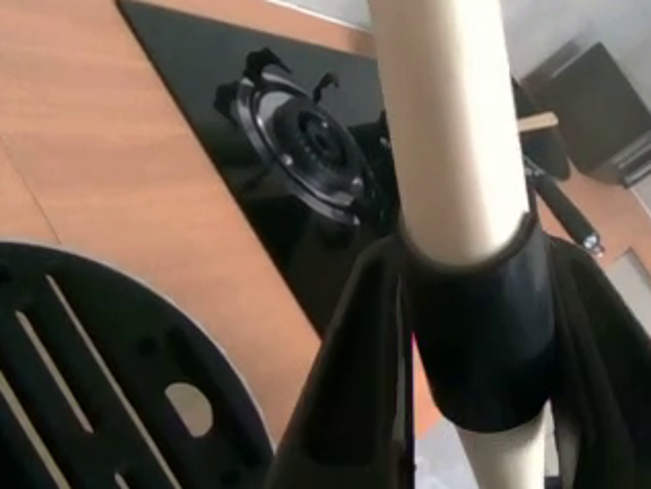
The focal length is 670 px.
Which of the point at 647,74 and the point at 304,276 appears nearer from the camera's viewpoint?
the point at 304,276

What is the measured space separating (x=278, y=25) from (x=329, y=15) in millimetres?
174

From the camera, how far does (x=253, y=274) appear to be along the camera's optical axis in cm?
60.8

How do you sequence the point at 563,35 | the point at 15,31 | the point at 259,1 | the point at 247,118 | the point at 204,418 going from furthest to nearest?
the point at 563,35, the point at 259,1, the point at 247,118, the point at 15,31, the point at 204,418

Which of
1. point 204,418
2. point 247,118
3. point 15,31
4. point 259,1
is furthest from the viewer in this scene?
point 259,1

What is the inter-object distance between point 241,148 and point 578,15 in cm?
102.8

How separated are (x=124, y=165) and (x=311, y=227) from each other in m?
0.214

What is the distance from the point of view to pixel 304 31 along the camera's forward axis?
1012mm

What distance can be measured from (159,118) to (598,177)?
1.301m

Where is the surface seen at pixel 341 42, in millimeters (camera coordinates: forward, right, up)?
(1092, 32, 324)

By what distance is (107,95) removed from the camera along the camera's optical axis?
0.610 metres

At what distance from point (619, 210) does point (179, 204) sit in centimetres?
130.9

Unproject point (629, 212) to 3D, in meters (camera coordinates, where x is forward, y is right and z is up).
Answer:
(1.623, 0.785, 0.087)

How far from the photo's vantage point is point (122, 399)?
0.201 metres

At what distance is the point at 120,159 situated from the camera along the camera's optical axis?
57.3 cm

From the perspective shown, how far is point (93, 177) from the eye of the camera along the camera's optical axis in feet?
1.767

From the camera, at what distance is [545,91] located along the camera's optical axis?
5.370 feet

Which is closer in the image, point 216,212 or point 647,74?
point 216,212

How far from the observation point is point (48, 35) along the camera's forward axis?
23.68 inches

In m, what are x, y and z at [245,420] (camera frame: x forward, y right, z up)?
(0.217, -0.025, -0.057)

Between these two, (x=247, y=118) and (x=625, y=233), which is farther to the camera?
(x=625, y=233)

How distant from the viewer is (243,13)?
910mm

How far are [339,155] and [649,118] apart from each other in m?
1.049
